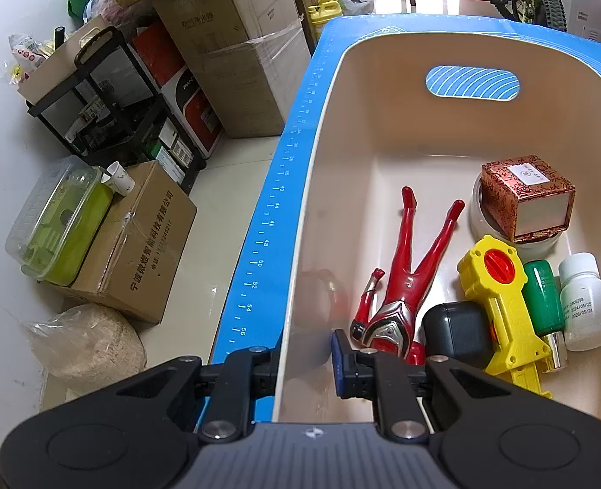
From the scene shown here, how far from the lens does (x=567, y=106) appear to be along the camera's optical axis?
6.82 inches

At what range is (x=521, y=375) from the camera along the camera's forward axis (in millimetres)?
144

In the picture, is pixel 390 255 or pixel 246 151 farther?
pixel 246 151

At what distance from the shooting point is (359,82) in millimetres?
213

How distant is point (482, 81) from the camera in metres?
0.314

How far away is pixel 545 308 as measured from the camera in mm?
158

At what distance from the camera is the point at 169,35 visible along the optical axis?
76.9cm

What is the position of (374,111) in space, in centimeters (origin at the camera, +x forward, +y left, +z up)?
(24.6, -6.0, 11.1)

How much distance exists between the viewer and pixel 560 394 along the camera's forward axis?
0.478ft

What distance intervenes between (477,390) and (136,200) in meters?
0.828

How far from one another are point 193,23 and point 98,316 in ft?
2.674

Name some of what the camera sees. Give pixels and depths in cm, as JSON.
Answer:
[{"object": "yellow toy gun", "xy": [508, 305], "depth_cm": 16.2}, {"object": "green bottle", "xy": [543, 298], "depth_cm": 16.2}, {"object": "dark case", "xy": [457, 333], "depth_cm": 17.0}, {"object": "white pill bottle", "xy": [583, 301], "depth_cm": 14.3}, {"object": "beige bin", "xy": [309, 218], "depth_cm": 12.6}, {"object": "patterned box", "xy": [527, 196], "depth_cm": 16.8}]

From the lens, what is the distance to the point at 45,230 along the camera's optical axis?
646 millimetres

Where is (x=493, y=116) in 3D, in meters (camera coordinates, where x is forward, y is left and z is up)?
(0.225, -0.163, 0.112)

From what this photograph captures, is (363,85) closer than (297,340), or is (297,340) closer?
(297,340)

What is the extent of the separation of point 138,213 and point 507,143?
0.780 meters

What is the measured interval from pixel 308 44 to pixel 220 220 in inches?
30.84
